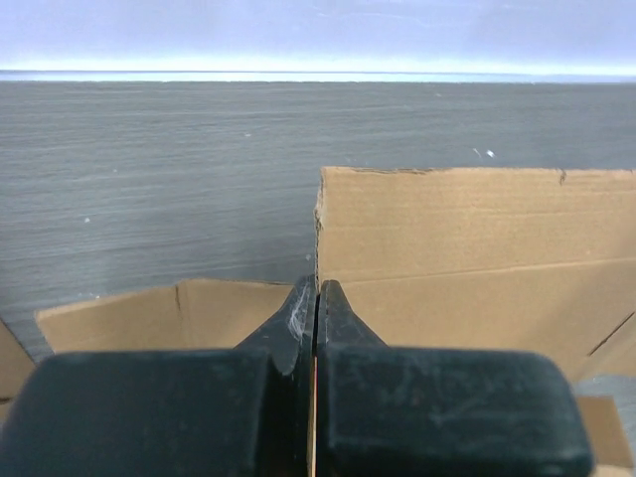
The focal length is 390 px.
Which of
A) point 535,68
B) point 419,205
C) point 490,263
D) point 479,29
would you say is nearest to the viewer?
point 419,205

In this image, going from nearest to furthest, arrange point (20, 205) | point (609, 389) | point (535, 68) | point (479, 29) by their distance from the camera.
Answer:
point (20, 205)
point (609, 389)
point (479, 29)
point (535, 68)

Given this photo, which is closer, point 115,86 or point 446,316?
point 446,316

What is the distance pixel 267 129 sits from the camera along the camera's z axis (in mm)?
414

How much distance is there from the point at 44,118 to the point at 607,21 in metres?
0.641

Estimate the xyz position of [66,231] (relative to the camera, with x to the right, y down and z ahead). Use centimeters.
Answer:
(-22.2, -0.8, 33.9)

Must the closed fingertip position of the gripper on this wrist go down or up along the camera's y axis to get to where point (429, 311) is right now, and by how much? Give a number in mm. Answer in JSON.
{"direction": "down", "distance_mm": 24}

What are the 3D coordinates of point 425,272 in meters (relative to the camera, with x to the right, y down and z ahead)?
(0.056, 0.017, 0.203)

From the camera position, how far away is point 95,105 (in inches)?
15.17

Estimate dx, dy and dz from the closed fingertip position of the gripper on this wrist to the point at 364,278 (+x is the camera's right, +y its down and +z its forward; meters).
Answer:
(0.025, 0.002, 0.045)

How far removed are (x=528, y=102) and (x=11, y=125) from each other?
58.6 cm

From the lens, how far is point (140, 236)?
1.149 ft

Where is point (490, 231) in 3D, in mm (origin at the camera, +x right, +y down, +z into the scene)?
(87, -5, 196)

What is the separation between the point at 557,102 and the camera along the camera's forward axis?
516 millimetres

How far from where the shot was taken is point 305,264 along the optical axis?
37.1 cm

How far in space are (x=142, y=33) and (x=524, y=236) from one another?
39.5 centimetres

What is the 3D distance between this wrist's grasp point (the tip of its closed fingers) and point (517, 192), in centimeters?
11.4

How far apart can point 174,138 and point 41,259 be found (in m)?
0.162

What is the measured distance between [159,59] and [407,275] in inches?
14.51

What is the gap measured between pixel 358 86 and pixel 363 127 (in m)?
0.057

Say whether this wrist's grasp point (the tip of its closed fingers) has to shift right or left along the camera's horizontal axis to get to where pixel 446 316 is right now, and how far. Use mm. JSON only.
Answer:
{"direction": "right", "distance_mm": 78}

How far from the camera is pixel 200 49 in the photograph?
412mm

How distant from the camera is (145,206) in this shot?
0.360m

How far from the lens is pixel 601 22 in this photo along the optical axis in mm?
469

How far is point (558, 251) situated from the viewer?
0.217m

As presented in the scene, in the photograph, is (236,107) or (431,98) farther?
(431,98)

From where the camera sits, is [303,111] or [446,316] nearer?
[446,316]
